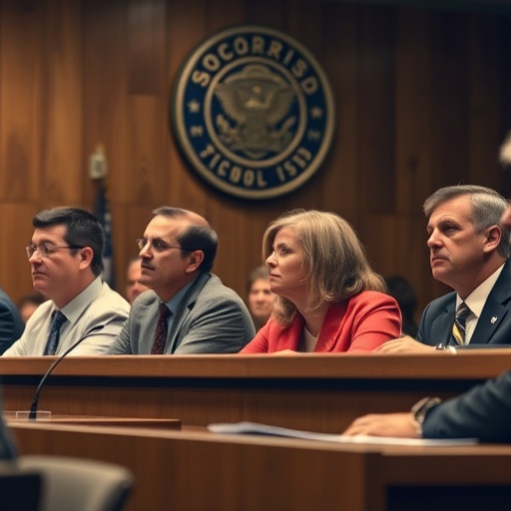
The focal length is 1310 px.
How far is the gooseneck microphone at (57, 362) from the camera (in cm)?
345.2
